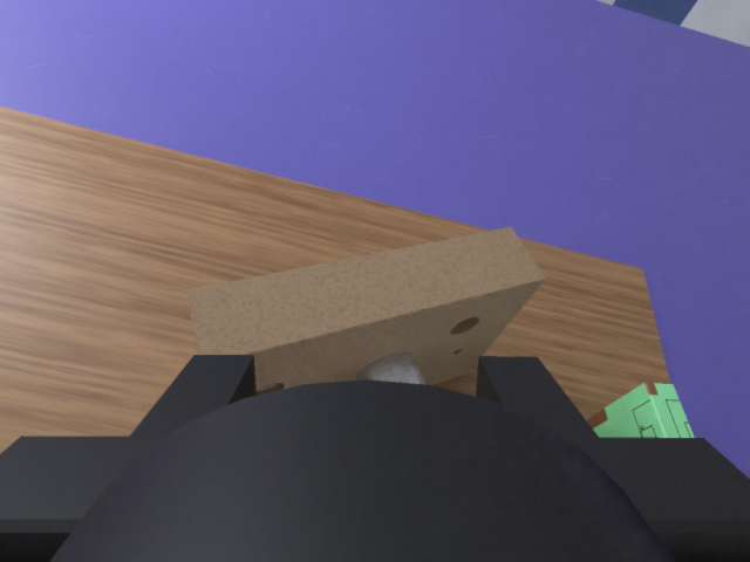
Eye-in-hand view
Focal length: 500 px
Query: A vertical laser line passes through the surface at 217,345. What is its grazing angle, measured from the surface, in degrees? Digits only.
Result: 90
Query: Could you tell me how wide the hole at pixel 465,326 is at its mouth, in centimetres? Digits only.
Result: 1.5
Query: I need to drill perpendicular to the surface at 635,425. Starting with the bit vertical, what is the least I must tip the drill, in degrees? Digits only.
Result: 90
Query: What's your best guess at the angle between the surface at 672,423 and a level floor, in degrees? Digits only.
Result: 0
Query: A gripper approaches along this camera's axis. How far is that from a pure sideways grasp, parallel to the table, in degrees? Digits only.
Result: 53
